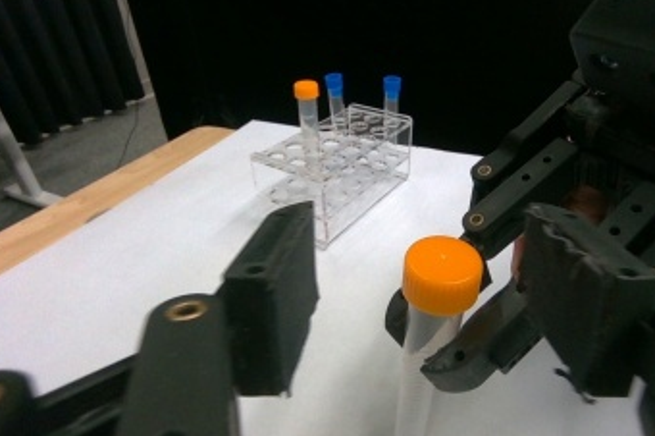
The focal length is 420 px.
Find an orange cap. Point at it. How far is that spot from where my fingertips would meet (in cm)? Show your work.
Where the fingertips would meet: at (416, 248), depth ~ 11.4 cm
Orange cap: at (442, 261), depth ~ 11.0 cm
Forward = object depth - fingertip depth = 11.0 - 11.4 = -0.4 cm
Right of the fingertips ~ 0.6 cm
Down from the fingertips ~ 0.3 cm
Distance = sqrt(forward**2 + right**2 + down**2) = sqrt((-0.4)**2 + 0.6**2 + 0.3**2) = 0.8 cm
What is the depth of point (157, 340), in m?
0.063
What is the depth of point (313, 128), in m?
0.387
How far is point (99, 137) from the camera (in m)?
2.023
